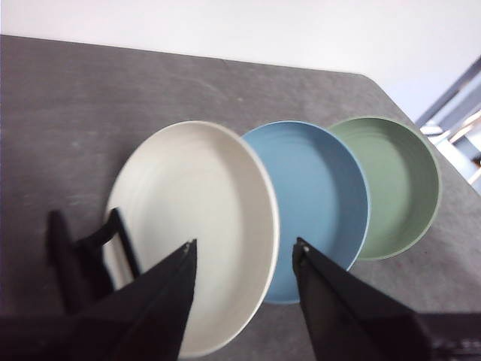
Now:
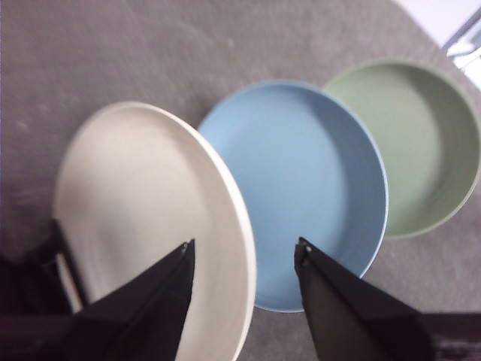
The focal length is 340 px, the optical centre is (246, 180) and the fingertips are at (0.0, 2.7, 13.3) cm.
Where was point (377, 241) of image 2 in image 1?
[358, 248]
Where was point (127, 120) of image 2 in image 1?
[179, 135]
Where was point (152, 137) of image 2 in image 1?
[199, 149]
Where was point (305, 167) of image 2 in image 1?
[306, 188]
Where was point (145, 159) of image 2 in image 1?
[190, 167]
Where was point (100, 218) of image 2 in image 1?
[147, 215]
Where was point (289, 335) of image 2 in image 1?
[287, 337]
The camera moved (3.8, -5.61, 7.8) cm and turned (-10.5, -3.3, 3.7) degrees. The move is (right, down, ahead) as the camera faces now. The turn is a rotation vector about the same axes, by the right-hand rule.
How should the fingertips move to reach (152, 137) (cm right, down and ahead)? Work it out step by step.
In image 1: (199, 149)
Lens distortion: small
Corrected for the turn = (199, 149) rotated by (10.5, 3.3, -3.7) degrees = (214, 87)
Parallax in x = 214 - 152 = 62 px
Pixels from centre = 214 - 246 = -32 px
Depth = (focal length · move right - pixels from centre · move ahead) / parallax = (340 · 3.8 - (-32) · 7.8) / 62 = (1292 - (-249.6)) / 62 = 1541.6 / 62 = 24.9 cm
Right of the camera = (x - centre x) · depth / focal length = (152 - 246) · 24.9 / 340 = -6.9 cm
Down from the camera = (y - centre y) · depth / focal length = (137 - 180) · 24.9 / 340 = -3.1 cm
Offset = (right, down, depth) - fingertips = (-6.9, -3.1, 24.9) - (0.0, 2.7, 13.3) = (-6.9, -5.8, 11.6) cm
If I closed now, would that point be between the fingertips? no
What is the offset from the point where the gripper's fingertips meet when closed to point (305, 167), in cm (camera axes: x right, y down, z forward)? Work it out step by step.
In image 1: (306, 188)
Lens distortion: small
Corrected for the turn = (306, 188) rotated by (10.5, 3.3, -3.7) degrees = (326, 120)
Parallax in y = 120 - 167 = -47 px
Pixels from centre = 120 - 180 = -60 px
Depth = (focal length · move down - pixels from centre · move ahead) / parallax = (340 · (-5.61) - (-60) · 7.8) / (-47) = (-1907.4 - (-468)) / (-47) = -1439.4 / (-47) = 30.6 cm
Right of the camera = (x - centre x) · depth / focal length = (305 - 246) · 30.6 / 340 = 5.3 cm
Down from the camera = (y - centre y) · depth / focal length = (167 - 180) · 30.6 / 340 = -1.2 cm
Offset = (right, down, depth) - fingertips = (5.3, -1.2, 30.6) - (0.0, 2.7, 13.3) = (5.3, -3.9, 17.3) cm
If I closed now, would that point be between the fingertips? no
